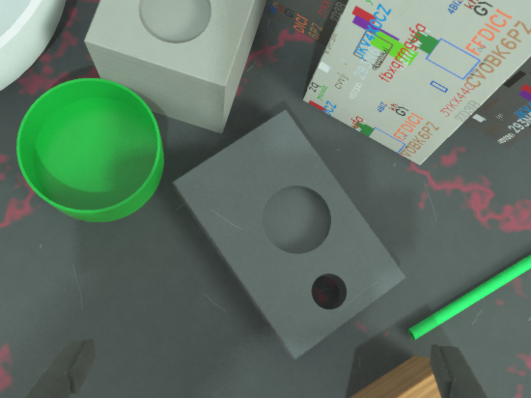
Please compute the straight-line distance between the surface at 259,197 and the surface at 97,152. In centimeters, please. 6.8
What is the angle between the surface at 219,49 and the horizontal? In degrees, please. 0
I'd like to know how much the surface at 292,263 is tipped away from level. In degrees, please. 0
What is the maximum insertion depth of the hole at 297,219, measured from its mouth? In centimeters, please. 0.6
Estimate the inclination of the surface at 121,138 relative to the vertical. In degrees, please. 90
